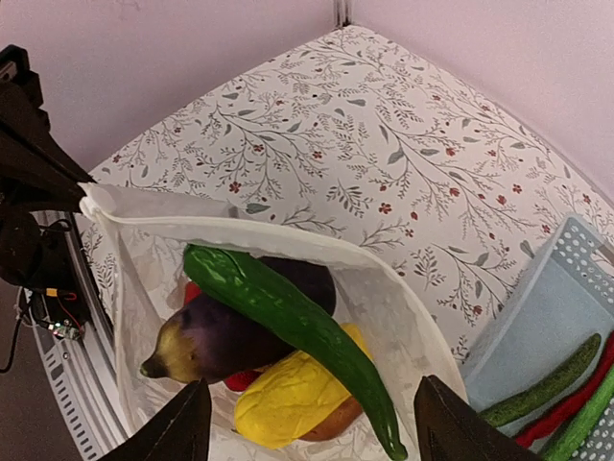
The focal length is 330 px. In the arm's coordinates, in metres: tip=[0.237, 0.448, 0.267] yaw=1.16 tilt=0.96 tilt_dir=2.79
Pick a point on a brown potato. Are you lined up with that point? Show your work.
Brown potato: at (333, 426)
Going straight down, the gripper lands at: (324, 396)
Gap right in the picture ≈ 0.003 m
Gap up in the picture ≈ -0.023 m
Picture right, in the arm's axes = (cos(yaw), sin(yaw)) = (cos(1.16), sin(1.16)) = (0.399, 0.917)
Picture up, in the arm's axes = (-sin(yaw), cos(yaw)) = (-0.917, 0.399)
Move = gap right * picture right + gap up * picture up = 0.003 * (0.399, 0.917) + (-0.023) * (-0.917, 0.399) = (0.022, -0.006) m
Target = tip + move = (0.237, 0.448) + (0.022, -0.006) = (0.259, 0.442) m
Length of the move = sqrt(0.022^2 + (-0.006)^2) = 0.023 m
Lined up (within 0.02 m)? 0.023 >= 0.02, so no
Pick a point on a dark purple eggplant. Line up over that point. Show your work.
Dark purple eggplant: at (207, 341)
Going straight down, the gripper lands at: (324, 396)
Gap right in the picture ≈ -0.063 m
Gap up in the picture ≈ 0.029 m
Picture right, in the arm's axes = (cos(yaw), sin(yaw)) = (cos(1.16), sin(1.16)) = (0.399, 0.917)
Picture up, in the arm's axes = (-sin(yaw), cos(yaw)) = (-0.917, 0.399)
Move = gap right * picture right + gap up * picture up = -0.063 * (0.399, 0.917) + 0.029 * (-0.917, 0.399) = (-0.052, -0.046) m
Target = tip + move = (0.237, 0.448) + (-0.052, -0.046) = (0.185, 0.402) m
Length of the move = sqrt((-0.052)^2 + (-0.046)^2) = 0.069 m
Already lined up (within 0.02 m)? 0.069 >= 0.02, so no
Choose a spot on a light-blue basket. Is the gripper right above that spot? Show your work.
Light-blue basket: at (561, 303)
Going straight down, the gripper lands at: (324, 396)
Gap right in the picture ≈ 0.305 m
Gap up in the picture ≈ 0.073 m
Picture right, in the arm's axes = (cos(yaw), sin(yaw)) = (cos(1.16), sin(1.16)) = (0.399, 0.917)
Picture up, in the arm's axes = (-sin(yaw), cos(yaw)) = (-0.917, 0.399)
Move = gap right * picture right + gap up * picture up = 0.305 * (0.399, 0.917) + 0.073 * (-0.917, 0.399) = (0.055, 0.309) m
Target = tip + move = (0.237, 0.448) + (0.055, 0.309) = (0.292, 0.757) m
Length of the move = sqrt(0.055^2 + 0.309^2) = 0.314 m
Lined up (within 0.02 m)? 0.314 >= 0.02, so no
